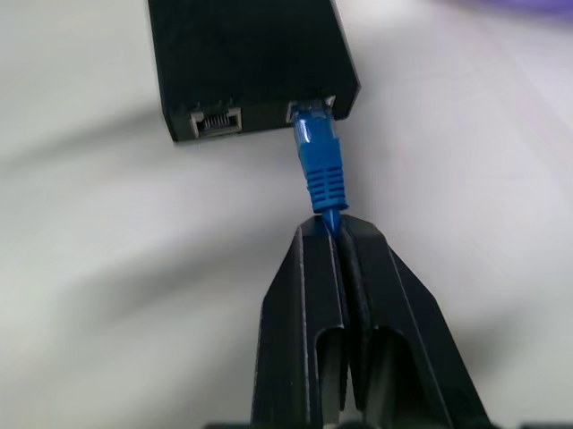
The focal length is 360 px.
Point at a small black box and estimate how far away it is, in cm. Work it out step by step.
Location: (235, 60)
Edges: (157, 71), (346, 47)
Size in the image = √((346 − 157)² + (71 − 47)²) = 191 px
Physical size ≈ 5.5 cm
Depth = focal length × physical size ÷ size in the image = 360 × 5.5 ÷ 191 = 10.4 cm
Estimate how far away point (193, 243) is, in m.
0.101
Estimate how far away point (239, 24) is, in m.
0.104
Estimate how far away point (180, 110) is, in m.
0.094
